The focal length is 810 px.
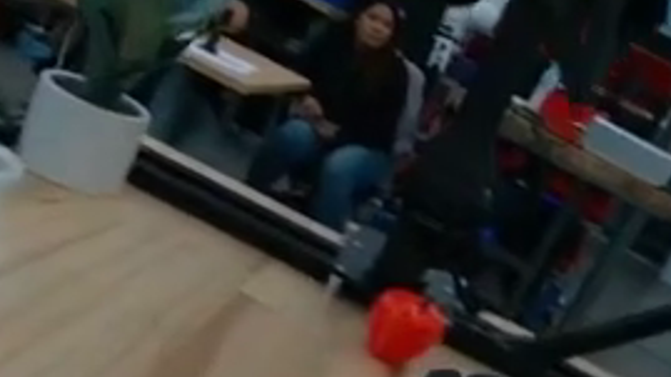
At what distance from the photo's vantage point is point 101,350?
0.483 m

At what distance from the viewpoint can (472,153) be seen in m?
0.713

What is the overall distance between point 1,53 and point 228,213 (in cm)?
351.0

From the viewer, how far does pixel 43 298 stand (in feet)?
1.680

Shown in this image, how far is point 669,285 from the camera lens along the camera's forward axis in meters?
4.510

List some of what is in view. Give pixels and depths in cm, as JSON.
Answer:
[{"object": "seated person", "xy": [350, 73], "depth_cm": 362.2}]

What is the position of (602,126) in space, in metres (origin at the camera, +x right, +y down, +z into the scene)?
(0.868, -0.200, 2.603)

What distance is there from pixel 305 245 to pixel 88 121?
0.229 meters

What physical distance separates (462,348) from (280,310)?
0.202 metres

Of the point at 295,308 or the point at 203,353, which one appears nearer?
the point at 203,353

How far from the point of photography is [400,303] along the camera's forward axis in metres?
0.649

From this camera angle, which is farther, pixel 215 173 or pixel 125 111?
pixel 215 173

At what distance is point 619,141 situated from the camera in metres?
2.585

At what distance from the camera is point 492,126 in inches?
27.76

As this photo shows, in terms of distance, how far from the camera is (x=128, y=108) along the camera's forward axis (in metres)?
0.755

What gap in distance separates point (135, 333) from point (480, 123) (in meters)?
0.348

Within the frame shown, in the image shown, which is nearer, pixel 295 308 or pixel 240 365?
pixel 240 365

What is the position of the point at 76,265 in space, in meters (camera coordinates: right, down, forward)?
(-0.180, 0.055, 0.577)
